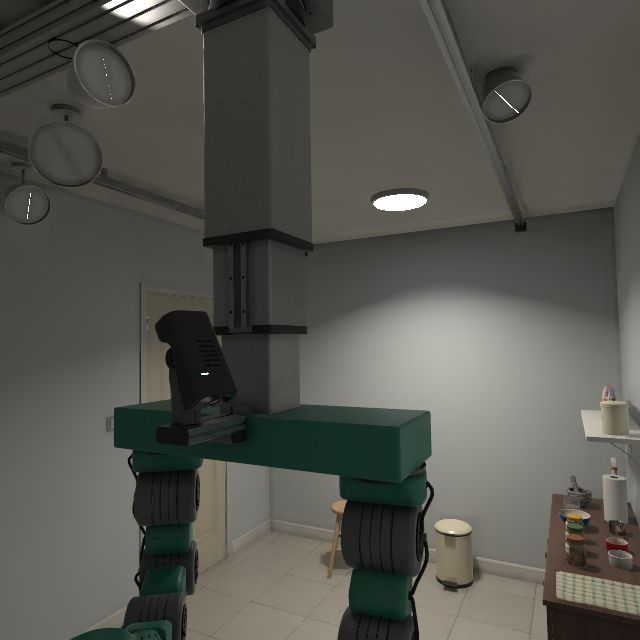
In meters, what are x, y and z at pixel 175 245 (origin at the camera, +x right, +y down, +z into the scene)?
(-1.008, -0.520, 3.317)

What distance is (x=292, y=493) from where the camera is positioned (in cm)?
411.7

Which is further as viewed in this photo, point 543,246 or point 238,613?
point 543,246

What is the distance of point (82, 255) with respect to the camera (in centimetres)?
267.2

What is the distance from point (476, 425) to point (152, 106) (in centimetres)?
288.7

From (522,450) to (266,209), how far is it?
309.3cm

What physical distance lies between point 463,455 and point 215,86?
3.21 metres

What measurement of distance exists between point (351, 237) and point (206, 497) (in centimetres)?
229.3

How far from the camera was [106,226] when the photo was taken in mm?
2820

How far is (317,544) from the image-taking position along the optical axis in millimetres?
3891

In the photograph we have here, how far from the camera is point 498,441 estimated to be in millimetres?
3364

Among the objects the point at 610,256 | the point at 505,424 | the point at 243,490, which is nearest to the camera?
the point at 610,256

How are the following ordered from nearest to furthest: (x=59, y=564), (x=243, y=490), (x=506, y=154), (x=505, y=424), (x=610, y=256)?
(x=506, y=154) → (x=59, y=564) → (x=610, y=256) → (x=505, y=424) → (x=243, y=490)

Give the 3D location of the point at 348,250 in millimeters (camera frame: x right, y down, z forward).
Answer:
(237, -578, 3954)

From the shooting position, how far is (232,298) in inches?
33.09

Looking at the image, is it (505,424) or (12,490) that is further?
(505,424)

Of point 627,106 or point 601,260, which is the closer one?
point 627,106

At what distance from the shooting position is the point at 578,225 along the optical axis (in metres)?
3.18

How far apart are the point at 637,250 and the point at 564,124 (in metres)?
0.72

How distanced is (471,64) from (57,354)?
2.35 m

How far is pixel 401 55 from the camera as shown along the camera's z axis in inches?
55.97

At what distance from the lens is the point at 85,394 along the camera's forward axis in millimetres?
2657

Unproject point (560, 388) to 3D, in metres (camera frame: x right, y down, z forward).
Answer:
(1.617, 0.461, 3.196)
